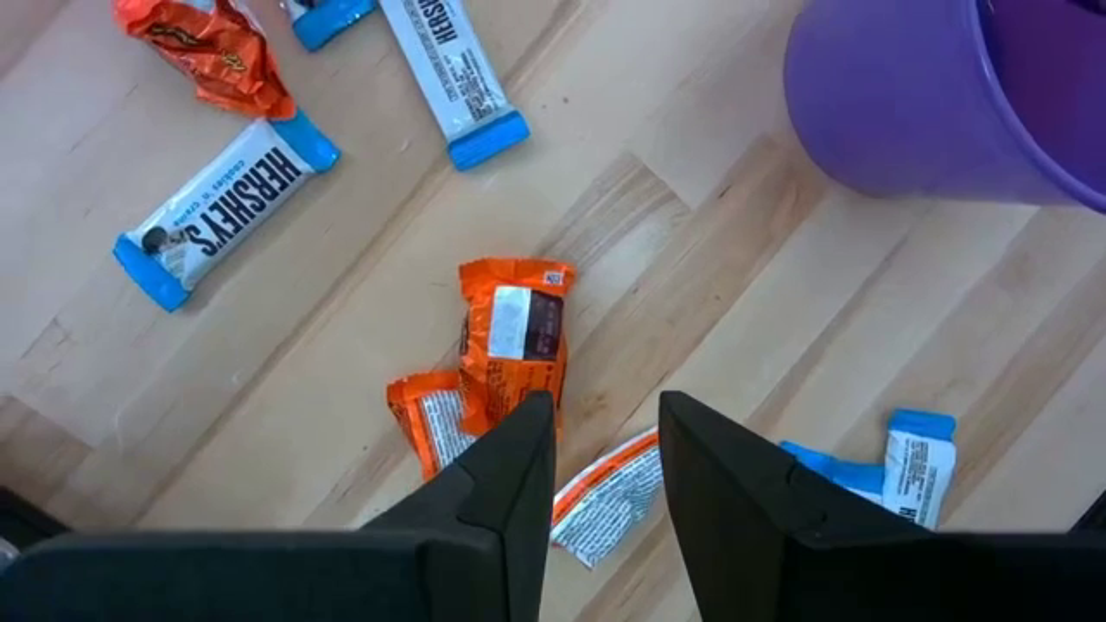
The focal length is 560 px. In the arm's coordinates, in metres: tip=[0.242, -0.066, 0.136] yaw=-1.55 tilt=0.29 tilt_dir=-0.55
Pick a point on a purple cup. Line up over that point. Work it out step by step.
Purple cup: at (946, 88)
Where the gripper would land: (535, 331)
Offset right in the picture ≈ 0.107 m
Offset up in the picture ≈ 0.077 m
Picture right, in the arm's axes = (cos(yaw), sin(yaw)) = (cos(-1.55), sin(-1.55)) = (0.021, -1.000)
Picture up, in the arm's axes = (-sin(yaw), cos(yaw)) = (1.000, 0.021)
Move = offset right * picture right + offset up * picture up = 0.107 * (0.021, -1.000) + 0.077 * (1.000, 0.021) = (0.079, -0.105) m
New position = tip + move = (0.242, -0.066) + (0.079, -0.105) = (0.321, -0.171) m
Length of the move = sqrt(0.079^2 + (-0.105)^2) = 0.131 m
Lined up before moving (within 0.02 m)? 0.131 >= 0.02, so no
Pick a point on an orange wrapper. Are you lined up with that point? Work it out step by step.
Orange wrapper: at (512, 287)
Where the gripper would land: (535, 331)
Offset right in the picture ≈ -0.009 m
Offset up in the picture ≈ 0.018 m
Picture right, in the arm's axes = (cos(yaw), sin(yaw)) = (cos(-1.55), sin(-1.55)) = (0.021, -1.000)
Picture up, in the arm's axes = (-sin(yaw), cos(yaw)) = (1.000, 0.021)
Move = offset right * picture right + offset up * picture up = -0.009 * (0.021, -1.000) + 0.018 * (1.000, 0.021) = (0.018, 0.009) m
New position = tip + move = (0.242, -0.066) + (0.018, 0.009) = (0.260, -0.057) m
Length of the move = sqrt(0.018^2 + 0.009^2) = 0.02012 m
Lined up (within 0.02 m)? 0.02012 >= 0.02, so no
